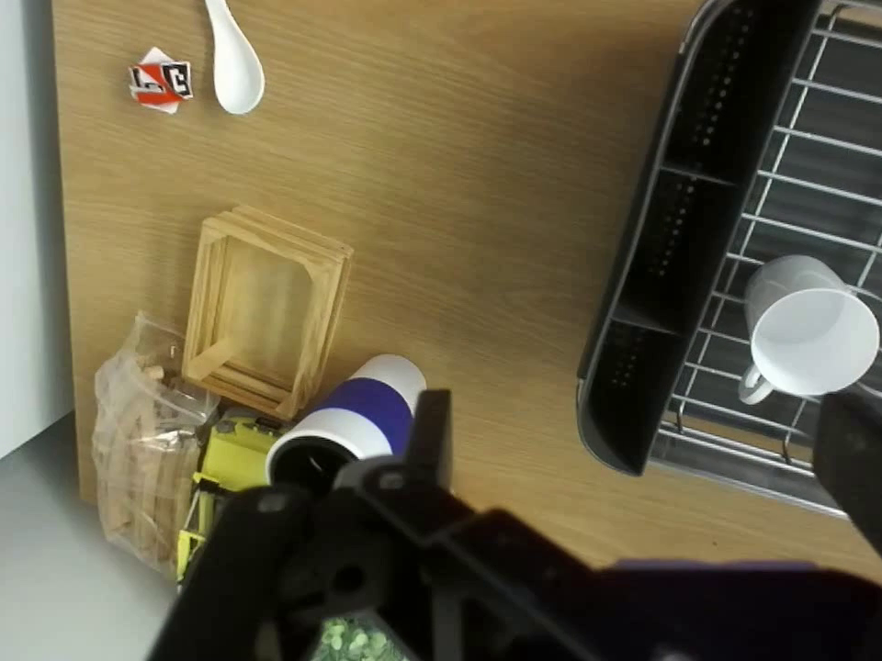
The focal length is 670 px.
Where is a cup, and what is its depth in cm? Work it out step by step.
Position in the image: (813, 339)
Edges: (747, 330), (879, 330)
Apparent size = 879 - 747 = 132 px
True size: about 7.7 cm
Depth = focal length * true size / apparent size = 670 * 7.7 / 132 = 39.1 cm
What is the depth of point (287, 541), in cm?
9.8
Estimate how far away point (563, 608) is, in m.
0.079
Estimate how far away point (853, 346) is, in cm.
41.6
